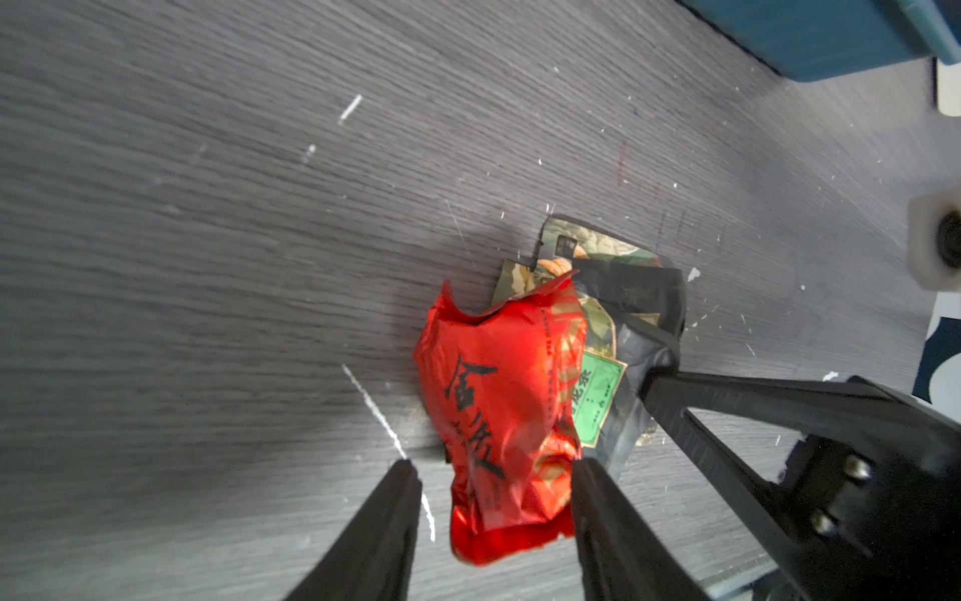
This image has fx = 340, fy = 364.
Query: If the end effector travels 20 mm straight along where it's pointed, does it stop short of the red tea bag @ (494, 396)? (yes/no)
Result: no
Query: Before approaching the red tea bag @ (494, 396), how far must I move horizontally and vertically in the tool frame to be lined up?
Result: right: 2 mm, up: 22 mm
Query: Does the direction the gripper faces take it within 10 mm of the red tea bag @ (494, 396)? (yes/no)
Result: no
